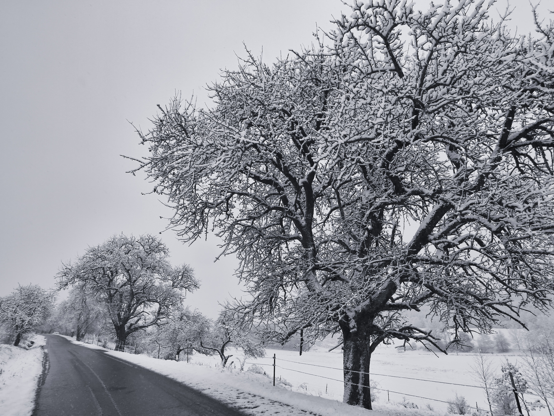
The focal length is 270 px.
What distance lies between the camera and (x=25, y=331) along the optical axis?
102ft

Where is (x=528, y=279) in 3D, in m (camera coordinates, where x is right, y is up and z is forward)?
(6.22, -1.75, 6.50)

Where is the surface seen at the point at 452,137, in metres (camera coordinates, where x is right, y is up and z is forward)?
(3.92, 1.57, 5.90)

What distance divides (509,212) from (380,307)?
4059 mm

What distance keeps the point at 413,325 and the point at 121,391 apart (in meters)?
9.63

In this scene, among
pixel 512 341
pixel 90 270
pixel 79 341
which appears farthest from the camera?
pixel 512 341

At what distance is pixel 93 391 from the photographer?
344 inches

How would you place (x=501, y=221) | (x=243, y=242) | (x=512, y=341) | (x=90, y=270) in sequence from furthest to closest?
(x=512, y=341) → (x=90, y=270) → (x=243, y=242) → (x=501, y=221)

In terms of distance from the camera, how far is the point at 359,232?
9.77m

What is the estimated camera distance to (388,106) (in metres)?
5.09

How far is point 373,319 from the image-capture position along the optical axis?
8150 millimetres

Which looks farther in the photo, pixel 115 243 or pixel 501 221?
pixel 115 243

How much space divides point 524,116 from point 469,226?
2.77 metres

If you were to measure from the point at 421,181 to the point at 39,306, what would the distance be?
43187 mm

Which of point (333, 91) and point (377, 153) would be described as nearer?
point (377, 153)

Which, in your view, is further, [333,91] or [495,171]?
[333,91]

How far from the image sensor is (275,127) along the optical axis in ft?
25.3

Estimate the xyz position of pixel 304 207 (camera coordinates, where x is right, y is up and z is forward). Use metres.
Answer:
(1.03, 0.02, 9.83)

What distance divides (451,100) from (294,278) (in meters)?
6.31

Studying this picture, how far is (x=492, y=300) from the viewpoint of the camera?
246 inches

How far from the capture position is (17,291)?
37.0 metres

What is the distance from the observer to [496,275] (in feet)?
20.1

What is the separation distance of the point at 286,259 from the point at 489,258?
18.4 ft
